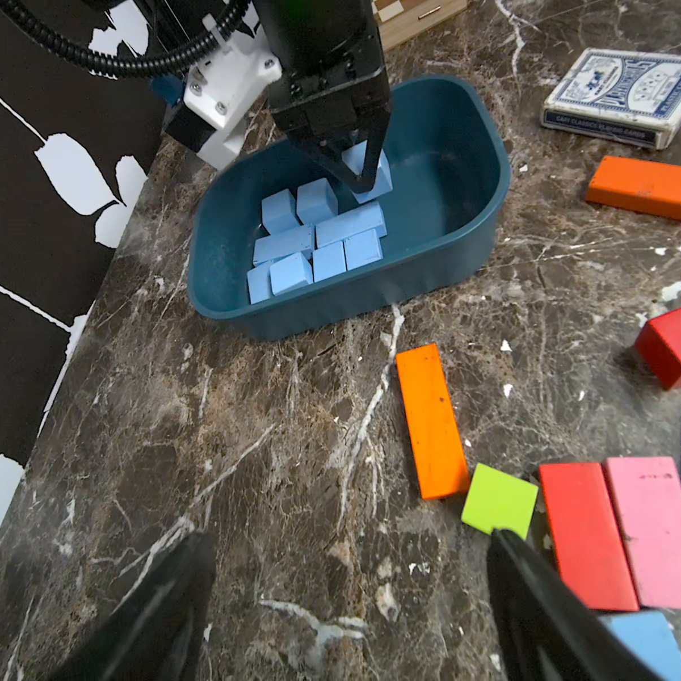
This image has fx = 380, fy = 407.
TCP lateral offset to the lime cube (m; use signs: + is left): -0.078
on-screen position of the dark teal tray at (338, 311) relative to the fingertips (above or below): above
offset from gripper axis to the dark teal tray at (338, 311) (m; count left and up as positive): (0.004, -0.030)
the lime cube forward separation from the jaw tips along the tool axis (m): 0.073
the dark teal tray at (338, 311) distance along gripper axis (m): 0.198
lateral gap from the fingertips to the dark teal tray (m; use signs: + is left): 0.004
